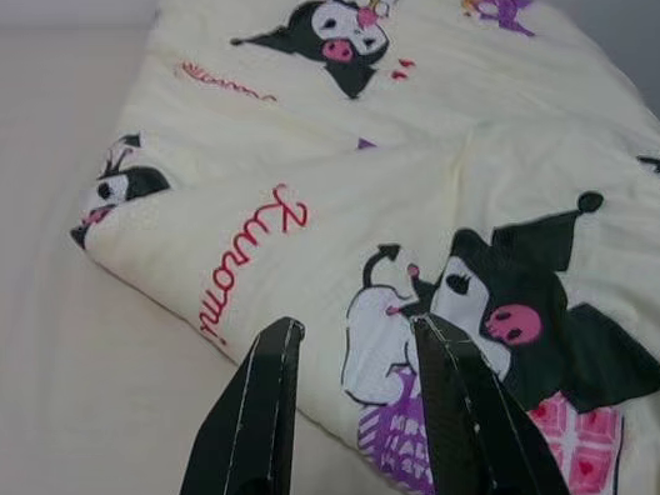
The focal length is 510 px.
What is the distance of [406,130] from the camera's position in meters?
0.598

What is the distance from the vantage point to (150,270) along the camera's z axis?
1.489 ft

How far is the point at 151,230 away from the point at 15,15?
0.639m

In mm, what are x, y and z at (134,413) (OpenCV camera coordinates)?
(-163, 138, 421)

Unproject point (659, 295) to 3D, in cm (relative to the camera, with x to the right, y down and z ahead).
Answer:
(20.9, 3.1, 32.6)

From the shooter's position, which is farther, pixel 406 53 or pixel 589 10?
pixel 589 10

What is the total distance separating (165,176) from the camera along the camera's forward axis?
0.516m

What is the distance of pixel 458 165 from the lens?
18.85 inches

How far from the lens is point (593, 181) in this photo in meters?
0.433

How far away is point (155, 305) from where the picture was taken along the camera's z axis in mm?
488

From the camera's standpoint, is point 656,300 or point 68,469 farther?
point 68,469

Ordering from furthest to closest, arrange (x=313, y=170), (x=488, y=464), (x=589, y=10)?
(x=589, y=10), (x=313, y=170), (x=488, y=464)

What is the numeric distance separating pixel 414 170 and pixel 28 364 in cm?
38.8

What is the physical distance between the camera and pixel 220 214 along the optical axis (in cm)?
44.5

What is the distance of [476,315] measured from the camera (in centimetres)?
37.6

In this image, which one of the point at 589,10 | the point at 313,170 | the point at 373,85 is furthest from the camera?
the point at 589,10

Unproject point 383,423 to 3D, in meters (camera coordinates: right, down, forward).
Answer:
(0.036, 0.119, 0.346)

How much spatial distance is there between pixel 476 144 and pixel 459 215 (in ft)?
0.324

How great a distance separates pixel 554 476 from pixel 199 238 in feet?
1.304

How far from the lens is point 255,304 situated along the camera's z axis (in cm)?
40.3

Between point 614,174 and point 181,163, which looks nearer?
point 614,174

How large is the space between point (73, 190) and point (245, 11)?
1.196ft

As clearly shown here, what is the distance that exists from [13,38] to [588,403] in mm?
949
